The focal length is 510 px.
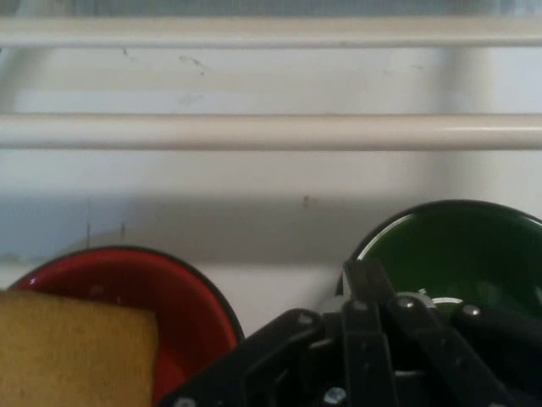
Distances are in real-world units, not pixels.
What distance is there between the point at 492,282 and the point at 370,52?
0.23 m

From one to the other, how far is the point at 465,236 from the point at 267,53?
242mm

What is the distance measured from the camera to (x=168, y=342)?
1.096 ft

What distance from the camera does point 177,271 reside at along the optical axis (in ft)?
1.01

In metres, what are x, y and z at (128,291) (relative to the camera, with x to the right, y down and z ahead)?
(-0.090, 0.056, 0.324)

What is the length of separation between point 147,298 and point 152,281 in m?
0.01

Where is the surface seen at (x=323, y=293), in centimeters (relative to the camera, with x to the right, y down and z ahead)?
(3.6, 6.4, 36.2)

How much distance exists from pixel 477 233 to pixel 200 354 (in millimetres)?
191

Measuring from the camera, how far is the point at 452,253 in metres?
0.34

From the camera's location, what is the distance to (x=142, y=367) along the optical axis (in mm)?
294

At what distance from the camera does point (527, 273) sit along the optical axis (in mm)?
329

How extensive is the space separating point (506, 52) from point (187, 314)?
0.36 metres

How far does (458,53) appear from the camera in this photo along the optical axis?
1.505ft

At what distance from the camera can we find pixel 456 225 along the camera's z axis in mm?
329

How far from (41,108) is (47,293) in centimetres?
20.2

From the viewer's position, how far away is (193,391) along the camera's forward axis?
0.10 m

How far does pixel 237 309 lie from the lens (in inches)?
14.13

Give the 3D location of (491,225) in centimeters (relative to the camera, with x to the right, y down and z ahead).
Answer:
(13.9, 1.5, 32.6)
